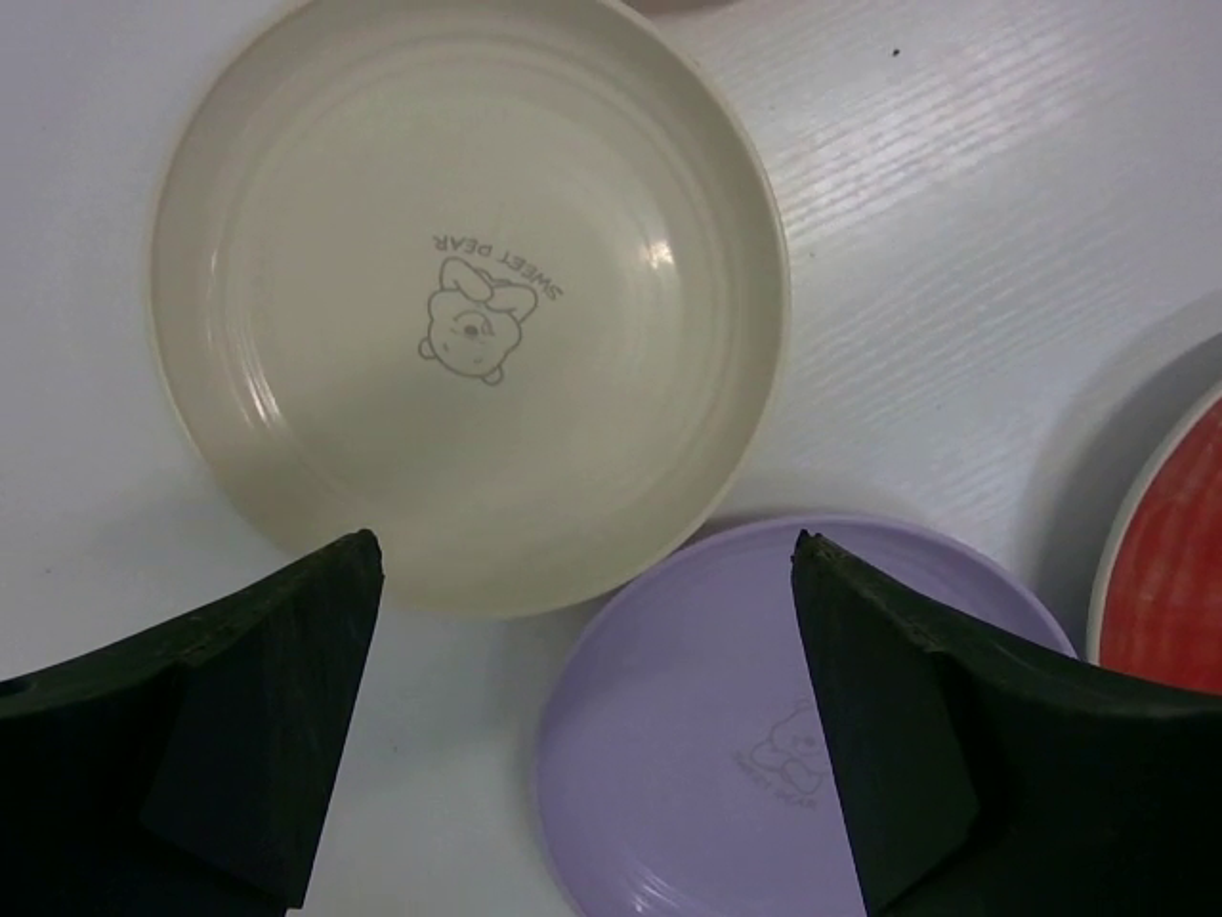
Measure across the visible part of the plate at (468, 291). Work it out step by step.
Physical size ≈ 19.7 cm
Edge pixels: (151, 308), (787, 308)
Apparent size = 787 − 151 = 636 px
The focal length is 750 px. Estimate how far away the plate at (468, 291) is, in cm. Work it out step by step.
Distance = focal length × physical size / apparent size = 750 × 19.7 / 636 = 23.2 cm
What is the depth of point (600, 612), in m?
0.249
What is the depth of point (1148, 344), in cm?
25.4
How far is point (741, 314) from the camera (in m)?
0.244
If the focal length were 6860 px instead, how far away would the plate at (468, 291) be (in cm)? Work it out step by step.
Distance = focal length × physical size / apparent size = 6860 × 19.7 / 636 = 212.5 cm
